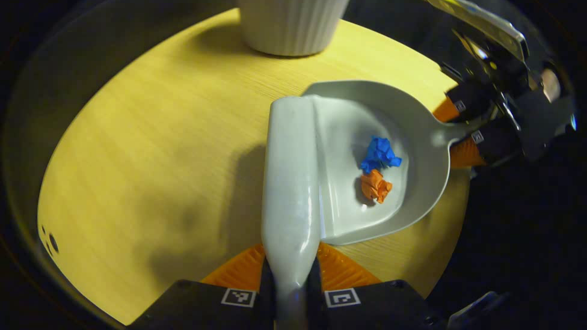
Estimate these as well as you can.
(1) Camera-wise, the spot at (244, 100) or the spot at (216, 35), which is closer?
Solution: spot at (244, 100)
(2) Camera-wise, the spot at (302, 223) or the spot at (252, 173), which is closer?
Solution: spot at (302, 223)
(3) Camera-wise, the spot at (243, 181) or the spot at (308, 67), which is closer?
Solution: spot at (243, 181)
(4) what is distance of the spot at (135, 116) to the camera
Report lengths in centimeters. Digits only.
Solution: 19.2
(5) Between the spot at (216, 35) and the spot at (252, 173), what's the distance? Report lengths in centimeters. Digits only.
Solution: 31.7
